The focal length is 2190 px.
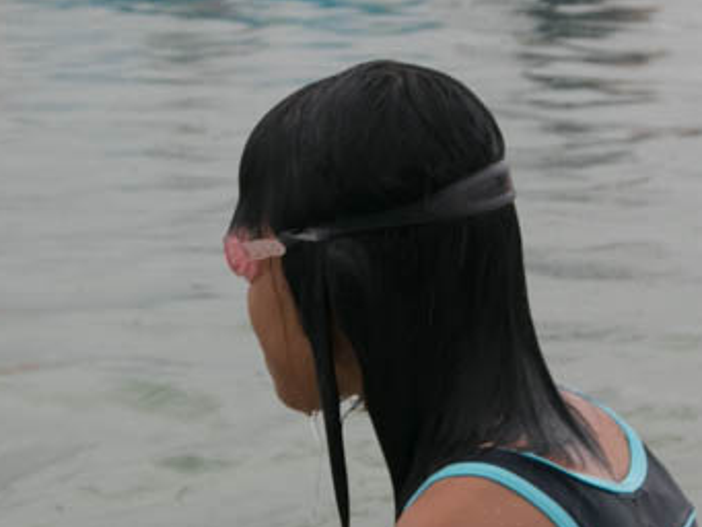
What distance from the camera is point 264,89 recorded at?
825cm

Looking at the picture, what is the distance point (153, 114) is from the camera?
25.6 ft

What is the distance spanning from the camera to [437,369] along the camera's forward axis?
1.99 m

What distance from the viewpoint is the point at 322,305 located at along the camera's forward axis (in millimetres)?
1969

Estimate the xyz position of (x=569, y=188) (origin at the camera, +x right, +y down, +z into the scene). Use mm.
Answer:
(654, -225, 6572)

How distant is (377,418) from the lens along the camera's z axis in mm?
2013

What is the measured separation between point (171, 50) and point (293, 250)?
722cm

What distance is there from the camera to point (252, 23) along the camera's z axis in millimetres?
9775

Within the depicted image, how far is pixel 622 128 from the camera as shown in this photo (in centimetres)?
740

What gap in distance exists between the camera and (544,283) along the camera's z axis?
5.60 metres

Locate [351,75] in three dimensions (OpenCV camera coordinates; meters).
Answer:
(0.00, -0.17, 1.95)

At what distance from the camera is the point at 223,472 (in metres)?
4.42

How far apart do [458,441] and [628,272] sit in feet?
12.4

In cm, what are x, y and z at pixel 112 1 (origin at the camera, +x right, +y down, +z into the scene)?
(-114, -126, 1046)
